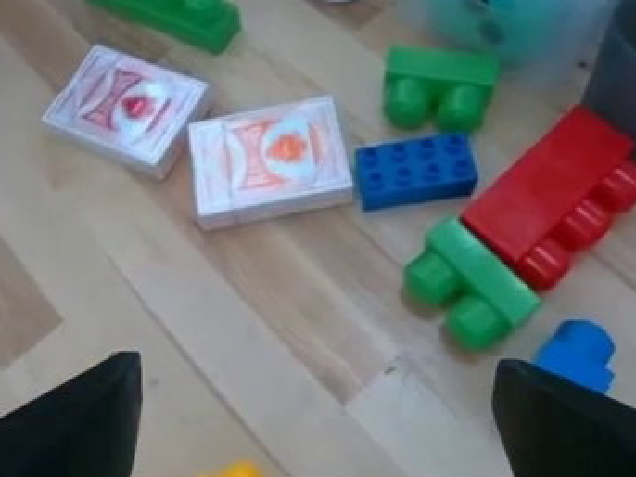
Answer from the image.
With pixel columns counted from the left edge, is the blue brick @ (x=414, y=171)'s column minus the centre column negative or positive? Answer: positive
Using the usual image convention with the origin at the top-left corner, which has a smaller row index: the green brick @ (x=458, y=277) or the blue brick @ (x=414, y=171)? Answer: the blue brick
